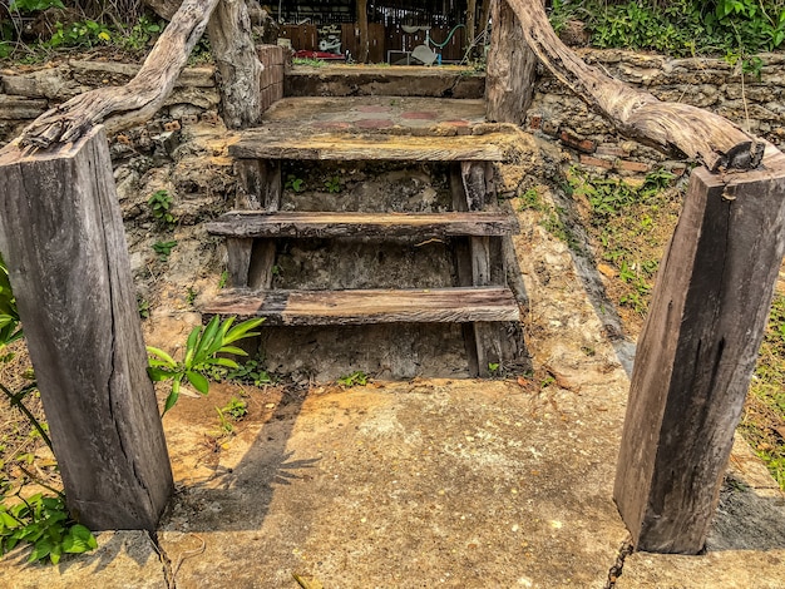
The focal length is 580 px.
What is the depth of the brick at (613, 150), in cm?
389.3
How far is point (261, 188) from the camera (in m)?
3.13
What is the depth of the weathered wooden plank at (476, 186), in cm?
310.5
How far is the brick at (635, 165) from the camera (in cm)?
389.1
